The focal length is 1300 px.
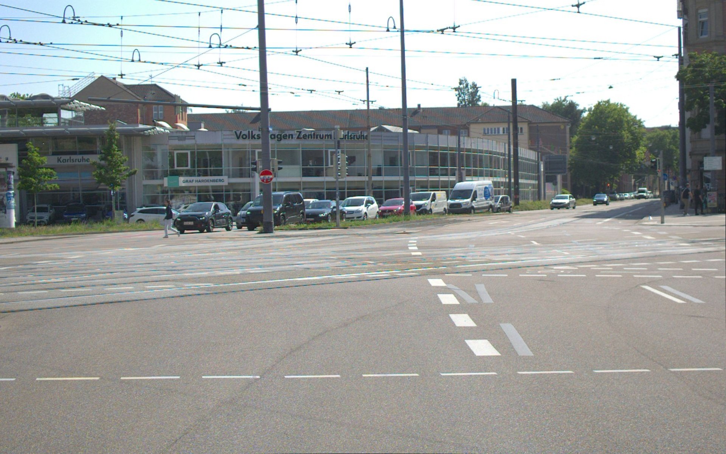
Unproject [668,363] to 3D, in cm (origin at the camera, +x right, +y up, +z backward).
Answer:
(298, -135, -1255)

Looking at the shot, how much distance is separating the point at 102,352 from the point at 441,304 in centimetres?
666

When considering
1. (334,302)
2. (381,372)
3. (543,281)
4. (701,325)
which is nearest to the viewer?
(381,372)

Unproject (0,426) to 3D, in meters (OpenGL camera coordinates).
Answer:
(-2.44, -1.38, -8.80)

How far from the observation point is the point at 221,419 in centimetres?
919

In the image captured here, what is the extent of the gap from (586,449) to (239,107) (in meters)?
48.8

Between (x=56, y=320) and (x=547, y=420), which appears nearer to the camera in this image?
(x=547, y=420)

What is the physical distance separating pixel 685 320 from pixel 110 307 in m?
7.90

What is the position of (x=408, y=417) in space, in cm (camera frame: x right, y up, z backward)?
(34, -139, -928)

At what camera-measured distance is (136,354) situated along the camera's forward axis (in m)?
13.0

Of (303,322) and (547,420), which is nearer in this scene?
(547,420)

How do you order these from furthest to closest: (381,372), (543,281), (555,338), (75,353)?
1. (543,281)
2. (555,338)
3. (75,353)
4. (381,372)

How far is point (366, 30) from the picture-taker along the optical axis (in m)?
30.5

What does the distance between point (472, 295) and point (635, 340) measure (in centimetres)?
570

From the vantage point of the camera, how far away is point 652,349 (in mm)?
13465

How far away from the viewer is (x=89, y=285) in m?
23.0

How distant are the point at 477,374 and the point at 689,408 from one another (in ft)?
7.88

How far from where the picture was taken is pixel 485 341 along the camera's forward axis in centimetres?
1431

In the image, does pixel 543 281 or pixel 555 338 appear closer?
pixel 555 338

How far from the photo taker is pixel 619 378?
11.4m

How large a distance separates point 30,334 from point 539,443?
8.13 metres

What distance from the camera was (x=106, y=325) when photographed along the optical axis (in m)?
15.8

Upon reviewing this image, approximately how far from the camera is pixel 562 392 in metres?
10.5
